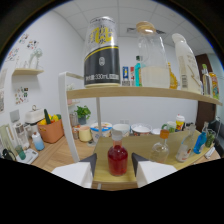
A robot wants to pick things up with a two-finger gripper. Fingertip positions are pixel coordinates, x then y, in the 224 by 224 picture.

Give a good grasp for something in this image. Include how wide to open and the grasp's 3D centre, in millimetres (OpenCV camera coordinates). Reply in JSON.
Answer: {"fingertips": [[99, 146], [135, 148]], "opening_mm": 61, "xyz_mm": [8, 59, 138]}

